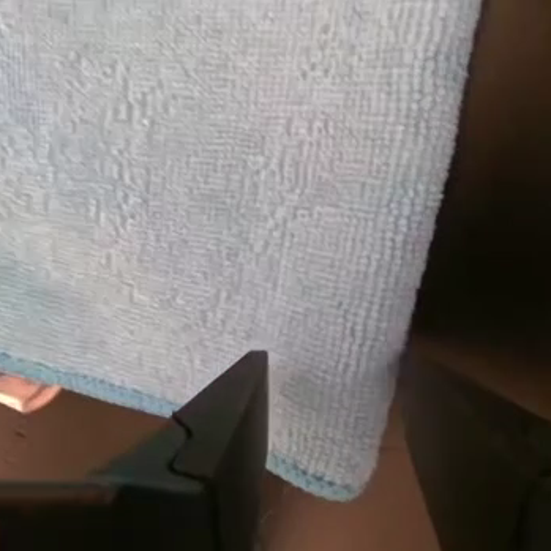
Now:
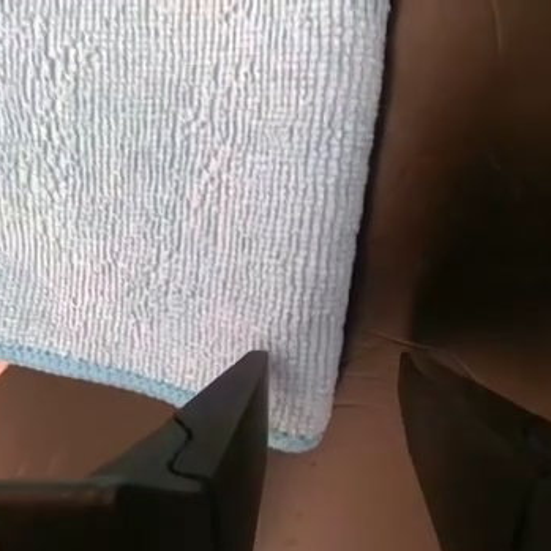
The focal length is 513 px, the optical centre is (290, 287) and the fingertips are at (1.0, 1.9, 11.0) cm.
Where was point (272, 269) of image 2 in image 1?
[331, 318]
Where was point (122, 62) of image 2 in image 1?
[197, 110]
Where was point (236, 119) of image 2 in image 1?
[306, 170]
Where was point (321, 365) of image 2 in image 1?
[371, 416]
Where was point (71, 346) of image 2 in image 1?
[126, 376]
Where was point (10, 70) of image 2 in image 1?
[89, 111]
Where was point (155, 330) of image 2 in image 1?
[208, 368]
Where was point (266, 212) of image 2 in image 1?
[329, 262]
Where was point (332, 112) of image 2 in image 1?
[405, 172]
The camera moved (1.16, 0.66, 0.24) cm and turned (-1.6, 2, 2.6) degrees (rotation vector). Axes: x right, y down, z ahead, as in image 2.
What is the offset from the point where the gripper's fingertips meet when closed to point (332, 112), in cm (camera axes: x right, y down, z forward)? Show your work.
Same point in image 1: (405, 172)
Lens distortion: small
With the camera's turn undone = (405, 172) rotated by (1.6, -2, -2.6) degrees = (381, 153)
Shift in x = 381 − 332 = 49 px
Pixels from centre = 381 − 290 = 91 px
Depth = (focal length × move right − pixels from centre × move ahead) / shift = (513 × 1.16 − 91 × 0.24) / 49 = (595.08 − 21.84) / 49 = 573.24 / 49 = 11.7 cm
Right of the camera = (x − centre x) × depth / focal length = (332 − 290) × 11.7 / 513 = 1.0 cm
Down from the camera = (y − centre y) × depth / focal length = (112 − 287) × 11.7 / 513 = -4.0 cm
From the fingertips = (right, down, depth) − fingertips = (1.0, -4.0, 11.7) − (1.0, 1.9, 11.0) = (0.0, -5.9, 0.7) cm
Between the fingers? no
